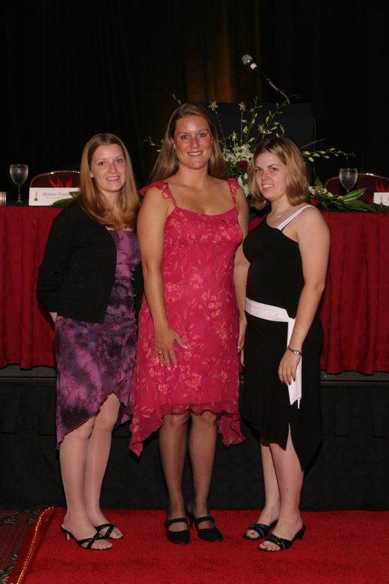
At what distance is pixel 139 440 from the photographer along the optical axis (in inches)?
110

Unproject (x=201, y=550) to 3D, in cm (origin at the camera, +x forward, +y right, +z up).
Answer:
(279, 2, -98)

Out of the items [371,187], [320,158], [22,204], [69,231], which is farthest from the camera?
[320,158]

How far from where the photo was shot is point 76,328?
2.69 meters

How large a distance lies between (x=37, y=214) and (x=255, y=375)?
1112mm

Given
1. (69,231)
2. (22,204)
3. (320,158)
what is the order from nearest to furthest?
(69,231) < (22,204) < (320,158)

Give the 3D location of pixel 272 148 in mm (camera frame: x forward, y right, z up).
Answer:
(2678, 284, 522)

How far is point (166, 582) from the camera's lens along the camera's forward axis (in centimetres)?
254

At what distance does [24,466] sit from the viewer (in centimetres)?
321

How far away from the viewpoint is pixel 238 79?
655cm

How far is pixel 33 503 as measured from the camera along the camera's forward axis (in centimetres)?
322

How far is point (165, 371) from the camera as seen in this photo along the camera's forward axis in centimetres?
275

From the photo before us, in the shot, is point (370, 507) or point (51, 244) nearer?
point (51, 244)

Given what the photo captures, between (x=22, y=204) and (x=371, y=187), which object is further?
(x=371, y=187)

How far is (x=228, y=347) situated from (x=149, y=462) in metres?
0.76

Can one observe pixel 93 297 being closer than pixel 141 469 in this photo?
Yes

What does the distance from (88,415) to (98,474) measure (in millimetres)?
302

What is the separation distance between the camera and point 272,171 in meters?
2.70

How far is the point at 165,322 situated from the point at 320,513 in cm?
121

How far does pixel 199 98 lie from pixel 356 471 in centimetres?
430

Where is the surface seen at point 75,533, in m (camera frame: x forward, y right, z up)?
(2.81, -0.45, -0.92)

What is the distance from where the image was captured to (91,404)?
106 inches

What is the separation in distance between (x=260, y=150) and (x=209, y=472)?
1.27 metres
